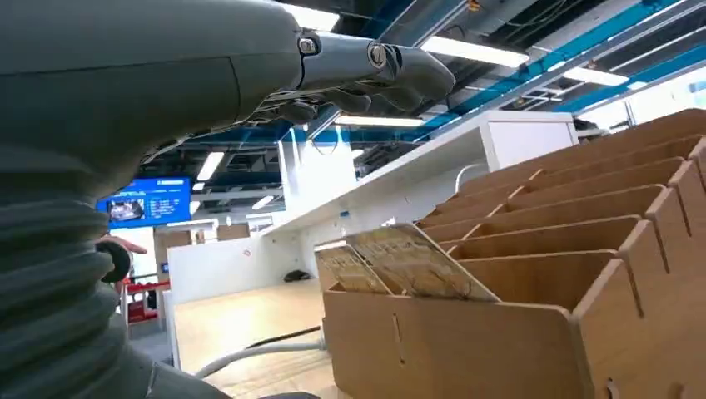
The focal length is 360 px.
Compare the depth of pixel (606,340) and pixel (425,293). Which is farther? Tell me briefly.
Pixel (425,293), I'd say.
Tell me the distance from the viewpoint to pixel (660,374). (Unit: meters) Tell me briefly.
Around 0.119 meters.
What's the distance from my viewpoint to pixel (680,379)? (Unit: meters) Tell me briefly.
Estimated at 0.125 meters.
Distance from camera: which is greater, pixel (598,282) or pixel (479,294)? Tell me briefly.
Looks like pixel (479,294).
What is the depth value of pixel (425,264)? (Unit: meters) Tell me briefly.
Roughly 0.145 meters from the viewpoint.
